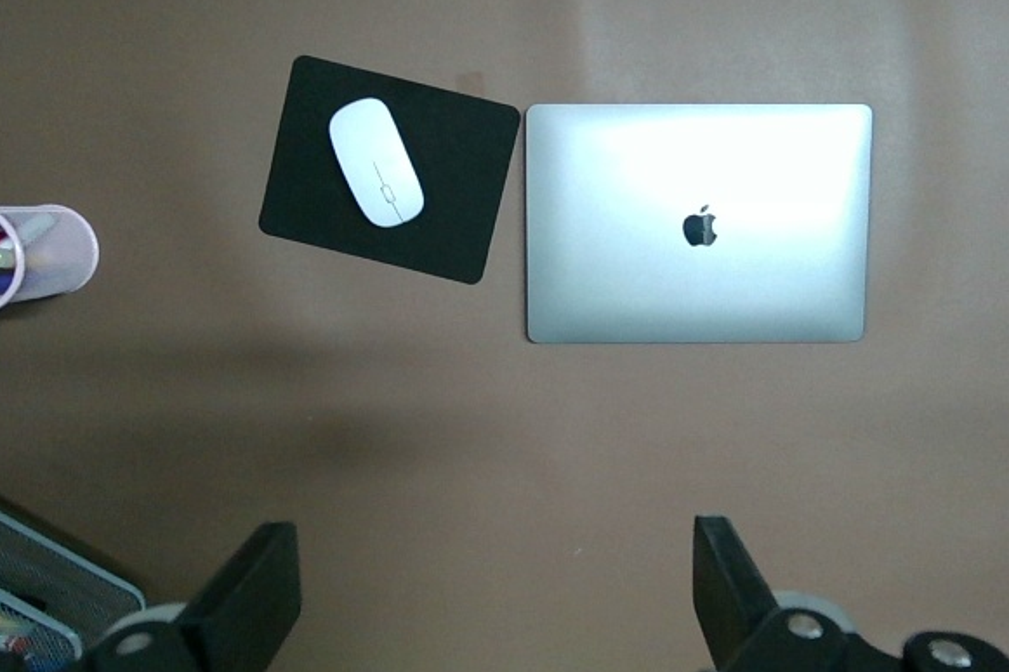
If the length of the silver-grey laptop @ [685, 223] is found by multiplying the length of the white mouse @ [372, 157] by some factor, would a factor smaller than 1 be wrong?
Yes.
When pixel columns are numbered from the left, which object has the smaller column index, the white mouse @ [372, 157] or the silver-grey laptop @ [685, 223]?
The white mouse.
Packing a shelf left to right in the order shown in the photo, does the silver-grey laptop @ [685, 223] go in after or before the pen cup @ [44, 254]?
After.
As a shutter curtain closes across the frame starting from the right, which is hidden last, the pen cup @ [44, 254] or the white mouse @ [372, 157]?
The pen cup.
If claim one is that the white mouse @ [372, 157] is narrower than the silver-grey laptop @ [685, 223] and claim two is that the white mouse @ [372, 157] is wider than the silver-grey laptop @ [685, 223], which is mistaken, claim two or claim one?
Claim two.
